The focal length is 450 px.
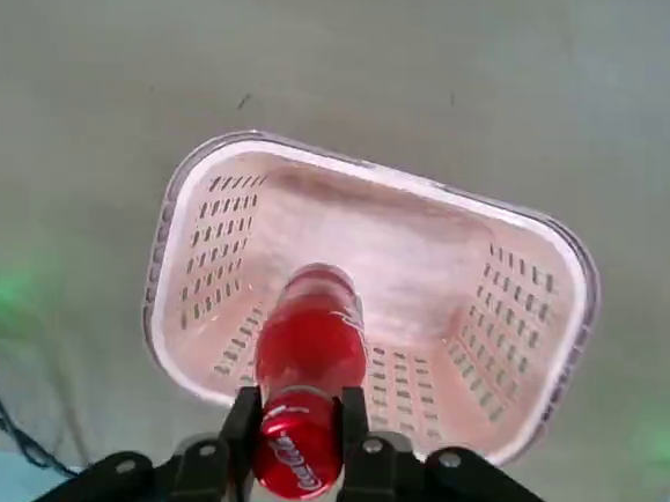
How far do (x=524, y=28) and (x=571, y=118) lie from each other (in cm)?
9.5

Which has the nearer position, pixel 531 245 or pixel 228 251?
pixel 531 245

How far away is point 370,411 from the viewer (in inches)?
15.38

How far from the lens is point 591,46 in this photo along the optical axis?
40.9 cm

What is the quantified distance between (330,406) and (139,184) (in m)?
0.42

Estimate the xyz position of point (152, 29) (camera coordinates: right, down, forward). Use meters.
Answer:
(-0.182, -0.221, 0.439)

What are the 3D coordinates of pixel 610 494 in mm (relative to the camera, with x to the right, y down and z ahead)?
(324, 287, 530)

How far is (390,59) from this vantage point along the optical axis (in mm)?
427

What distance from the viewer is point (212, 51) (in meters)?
0.44

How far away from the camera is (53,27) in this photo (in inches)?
17.58

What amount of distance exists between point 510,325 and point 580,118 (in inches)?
8.34

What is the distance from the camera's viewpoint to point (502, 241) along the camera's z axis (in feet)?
1.34

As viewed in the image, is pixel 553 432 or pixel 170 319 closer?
pixel 170 319

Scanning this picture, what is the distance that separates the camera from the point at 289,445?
0.13 meters

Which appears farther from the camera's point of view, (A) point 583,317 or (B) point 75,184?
(B) point 75,184

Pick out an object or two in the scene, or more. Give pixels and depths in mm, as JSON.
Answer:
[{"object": "basket", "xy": [178, 229], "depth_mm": 307}, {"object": "bottle", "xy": [308, 363], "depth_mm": 166}]

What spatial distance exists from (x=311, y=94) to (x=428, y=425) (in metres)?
0.33

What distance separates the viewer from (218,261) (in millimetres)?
409
